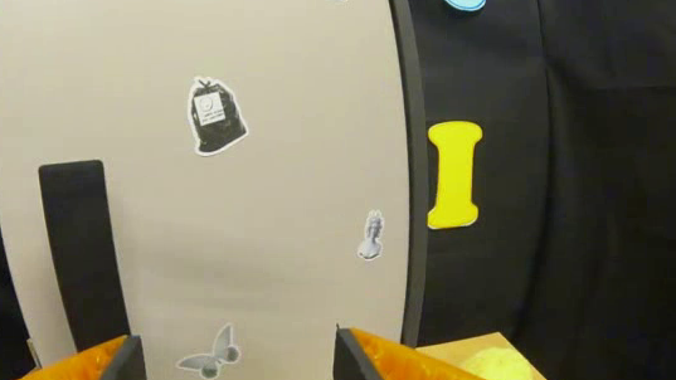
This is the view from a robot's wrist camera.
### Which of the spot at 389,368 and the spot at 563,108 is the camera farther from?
The spot at 563,108.

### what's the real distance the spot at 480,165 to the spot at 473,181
Roughly 4.7 centimetres.

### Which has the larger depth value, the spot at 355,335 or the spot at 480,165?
The spot at 480,165.

